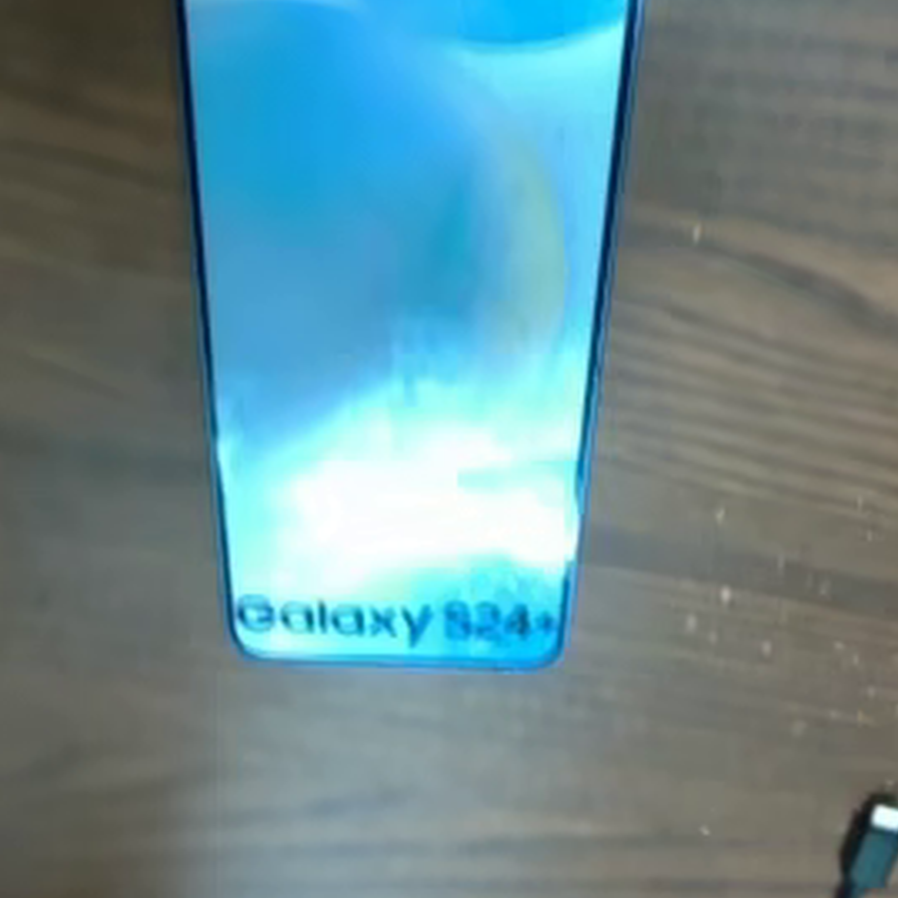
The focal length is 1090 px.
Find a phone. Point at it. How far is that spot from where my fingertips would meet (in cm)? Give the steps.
Where the fingertips would meet: pixel (449, 807), depth ≈ 9.5 cm
Phone: pixel (408, 21), depth ≈ 17.4 cm
Ahead = object depth − fingertip depth = 17.4 − 9.5 = 7.9 cm
Right of the fingertips ≈ -0.7 cm
Down from the fingertips ≈ -9.8 cm
Straight-line distance = √(ahead² + right² + down²) = √(7.9² + (-0.7)² + (-9.8)²) = 12.6 cm
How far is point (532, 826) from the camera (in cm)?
28.5
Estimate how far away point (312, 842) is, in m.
0.29
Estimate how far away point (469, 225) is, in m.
0.19
